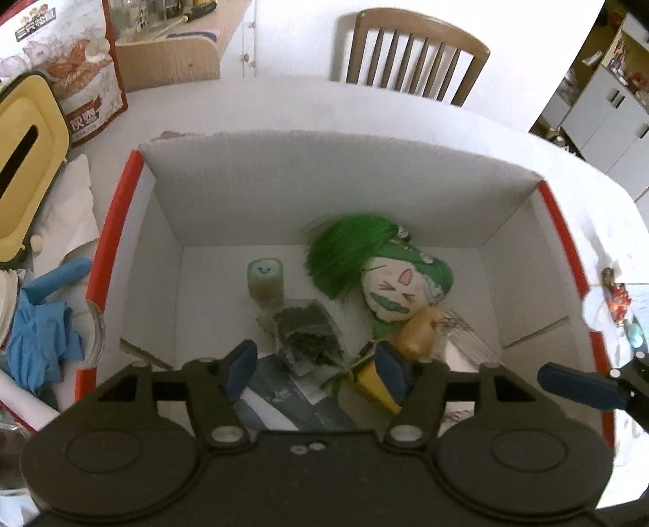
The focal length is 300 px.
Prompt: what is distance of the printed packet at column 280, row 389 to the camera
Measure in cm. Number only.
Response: 16.1

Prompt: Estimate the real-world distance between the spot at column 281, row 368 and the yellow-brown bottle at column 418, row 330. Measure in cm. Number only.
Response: 8.4

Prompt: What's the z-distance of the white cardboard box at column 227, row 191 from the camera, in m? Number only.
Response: 0.175

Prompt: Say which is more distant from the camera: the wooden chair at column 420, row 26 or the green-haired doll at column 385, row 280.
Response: wooden chair

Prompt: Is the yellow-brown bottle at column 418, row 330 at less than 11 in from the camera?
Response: Yes

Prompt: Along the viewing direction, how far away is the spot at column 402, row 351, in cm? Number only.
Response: 17.5

